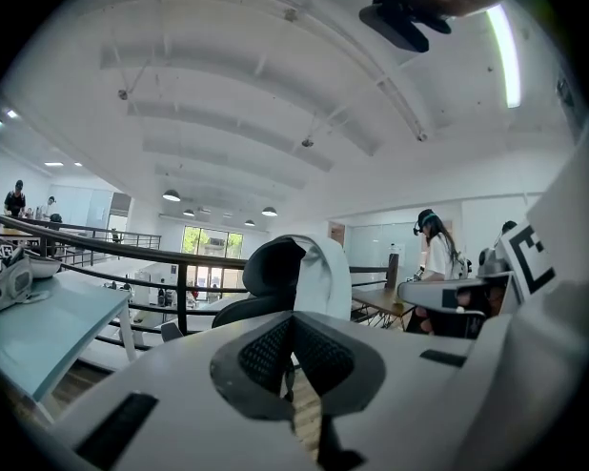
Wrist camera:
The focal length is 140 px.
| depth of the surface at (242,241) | 23.0 feet |
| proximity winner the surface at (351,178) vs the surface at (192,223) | the surface at (351,178) |
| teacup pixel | no teacup in view |
